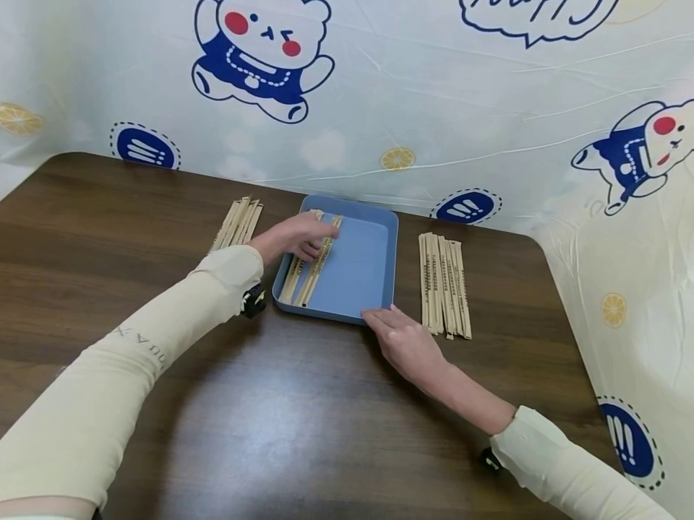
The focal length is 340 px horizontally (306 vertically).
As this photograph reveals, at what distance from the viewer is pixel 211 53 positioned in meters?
0.48

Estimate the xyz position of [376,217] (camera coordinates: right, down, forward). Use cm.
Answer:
(6.2, -9.8, 70.1)

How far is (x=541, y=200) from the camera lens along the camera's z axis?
675mm

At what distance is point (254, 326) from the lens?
506mm

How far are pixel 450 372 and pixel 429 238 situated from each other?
0.33 meters

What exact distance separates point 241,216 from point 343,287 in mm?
243

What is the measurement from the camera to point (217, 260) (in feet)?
1.22

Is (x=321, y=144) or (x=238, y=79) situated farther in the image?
(x=321, y=144)

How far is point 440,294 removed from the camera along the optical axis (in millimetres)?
599

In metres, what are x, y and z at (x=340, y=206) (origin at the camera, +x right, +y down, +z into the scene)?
(-0.012, -0.123, 0.699)

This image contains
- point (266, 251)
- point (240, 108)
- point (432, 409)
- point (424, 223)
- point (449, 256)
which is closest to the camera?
point (266, 251)

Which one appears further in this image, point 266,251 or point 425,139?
point 425,139

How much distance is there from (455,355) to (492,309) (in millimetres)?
125

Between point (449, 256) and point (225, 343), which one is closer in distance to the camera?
point (225, 343)

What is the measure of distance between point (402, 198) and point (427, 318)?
0.28m

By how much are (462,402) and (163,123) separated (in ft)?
2.22

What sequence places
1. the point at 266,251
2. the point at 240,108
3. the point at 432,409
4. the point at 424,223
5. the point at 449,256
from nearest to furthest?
the point at 266,251 → the point at 432,409 → the point at 240,108 → the point at 449,256 → the point at 424,223

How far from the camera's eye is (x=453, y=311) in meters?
0.58

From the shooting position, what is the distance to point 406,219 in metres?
0.75

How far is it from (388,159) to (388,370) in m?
0.40

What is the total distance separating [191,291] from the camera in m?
0.33

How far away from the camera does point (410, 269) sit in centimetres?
63.3

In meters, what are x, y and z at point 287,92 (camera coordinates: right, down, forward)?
(-0.090, -0.282, 0.519)
